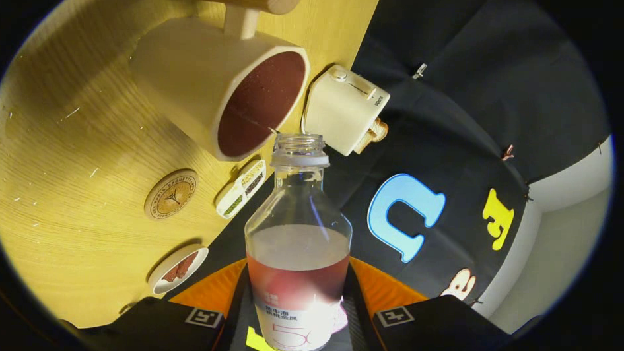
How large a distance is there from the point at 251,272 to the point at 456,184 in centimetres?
97.2

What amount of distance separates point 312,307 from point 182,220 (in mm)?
273

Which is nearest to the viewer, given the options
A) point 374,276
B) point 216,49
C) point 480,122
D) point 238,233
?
point 216,49

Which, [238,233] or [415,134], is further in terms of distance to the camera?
[415,134]

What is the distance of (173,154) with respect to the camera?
205 mm

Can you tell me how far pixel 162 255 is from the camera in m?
0.267

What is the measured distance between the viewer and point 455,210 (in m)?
0.772

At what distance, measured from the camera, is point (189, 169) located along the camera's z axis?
244 millimetres

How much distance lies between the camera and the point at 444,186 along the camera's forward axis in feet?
2.602

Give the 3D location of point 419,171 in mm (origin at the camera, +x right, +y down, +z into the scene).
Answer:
(429, -14, 789)

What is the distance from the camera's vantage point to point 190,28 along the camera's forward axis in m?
0.077

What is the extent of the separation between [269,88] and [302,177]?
72mm

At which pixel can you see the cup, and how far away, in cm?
(224, 95), 7.0 cm

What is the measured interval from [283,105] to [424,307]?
0.149 m

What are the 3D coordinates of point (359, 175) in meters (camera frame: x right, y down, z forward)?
(0.166, 0.002, 0.742)

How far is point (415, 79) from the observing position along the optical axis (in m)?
0.846

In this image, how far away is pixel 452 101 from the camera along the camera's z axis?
83.4 centimetres

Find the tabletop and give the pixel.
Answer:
(72, 141)

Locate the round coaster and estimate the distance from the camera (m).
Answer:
(171, 194), 0.224 m
